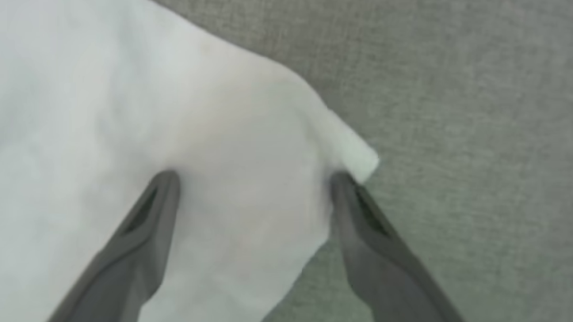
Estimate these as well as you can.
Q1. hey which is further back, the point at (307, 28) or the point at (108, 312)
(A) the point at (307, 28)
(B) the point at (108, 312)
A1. A

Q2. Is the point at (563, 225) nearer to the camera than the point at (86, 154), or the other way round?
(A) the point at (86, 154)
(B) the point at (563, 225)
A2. A

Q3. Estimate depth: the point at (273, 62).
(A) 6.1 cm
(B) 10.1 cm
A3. B

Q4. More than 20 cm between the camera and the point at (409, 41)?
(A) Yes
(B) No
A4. B

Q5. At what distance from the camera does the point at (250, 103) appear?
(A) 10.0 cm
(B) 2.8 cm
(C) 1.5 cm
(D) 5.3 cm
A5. A

